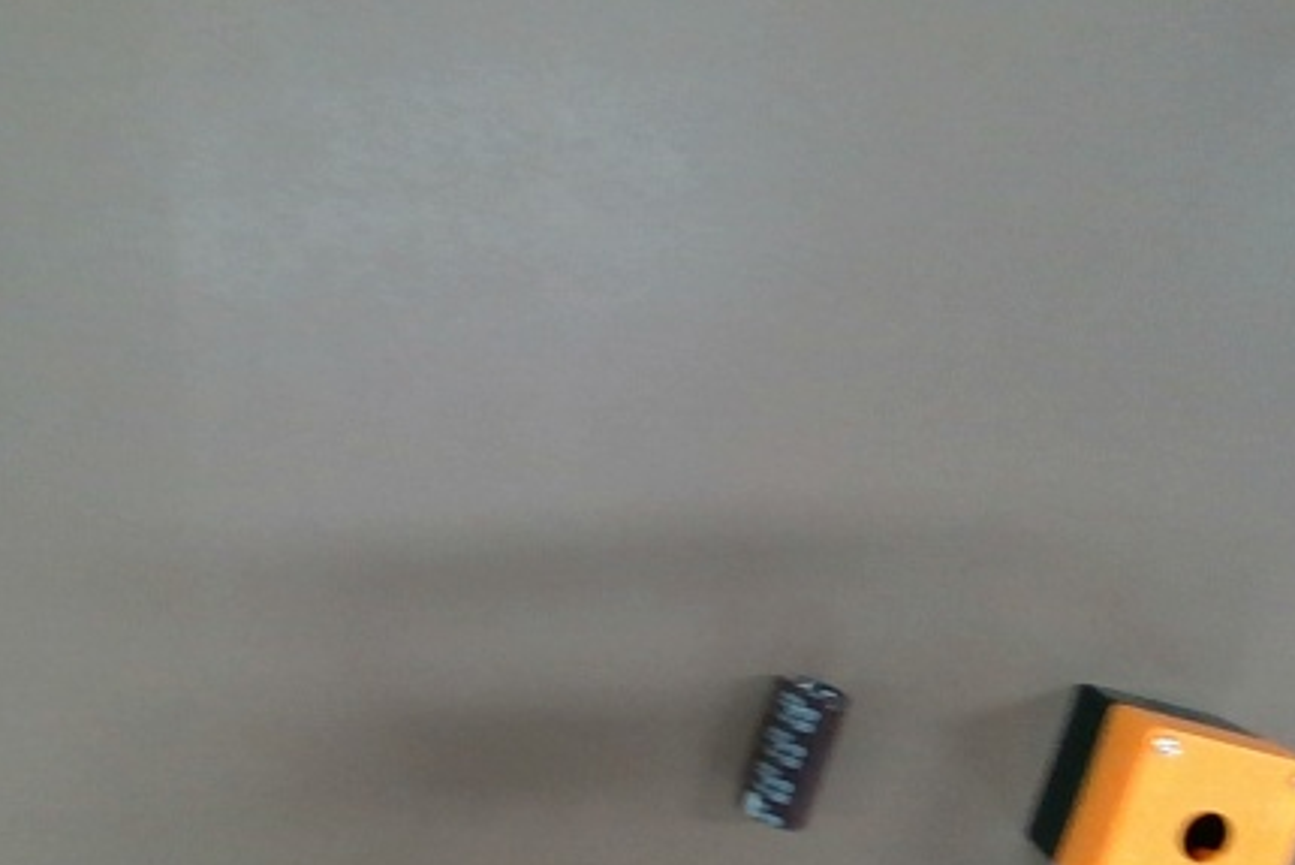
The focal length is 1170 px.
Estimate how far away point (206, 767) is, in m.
0.520
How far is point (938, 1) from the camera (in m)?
0.455
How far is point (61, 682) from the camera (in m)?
0.513
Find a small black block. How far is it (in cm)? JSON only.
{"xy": [793, 748], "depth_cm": 48.9}
